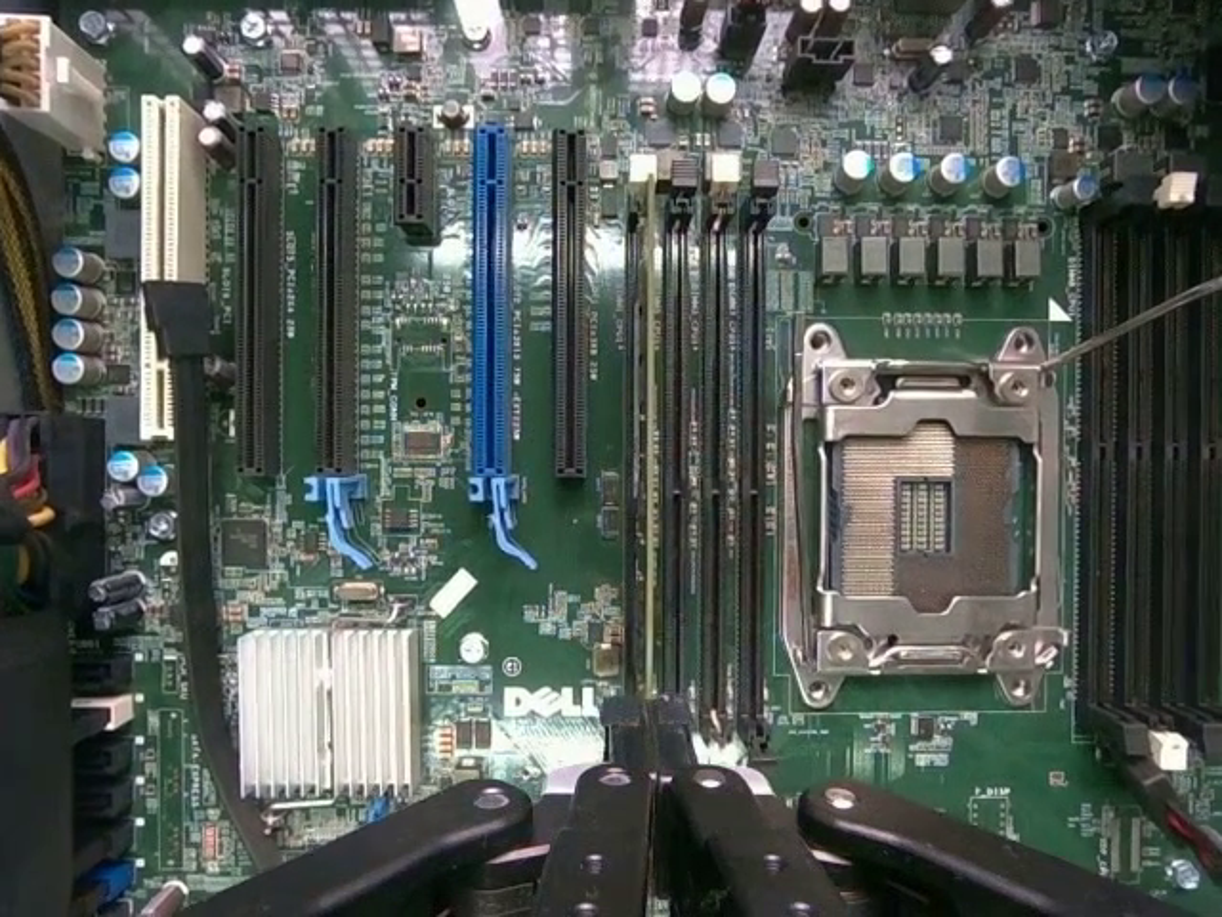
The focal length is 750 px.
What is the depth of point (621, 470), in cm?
20.1
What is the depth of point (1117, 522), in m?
0.204
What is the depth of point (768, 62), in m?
0.202
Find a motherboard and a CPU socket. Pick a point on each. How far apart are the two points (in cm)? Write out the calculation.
Motherboard: at (638, 319), depth: about 19.9 cm
CPU socket: at (923, 467), depth: about 20.1 cm
Gap in the image plane: about 8.5 cm
Depth gap = 20.1 - 19.9 = 0.2 cm
Straight-line distance = sqrt(gap in the image plane^2 + depth gap^2) = sqrt(8.5^2 + 0.2^2) = 8.5 cm
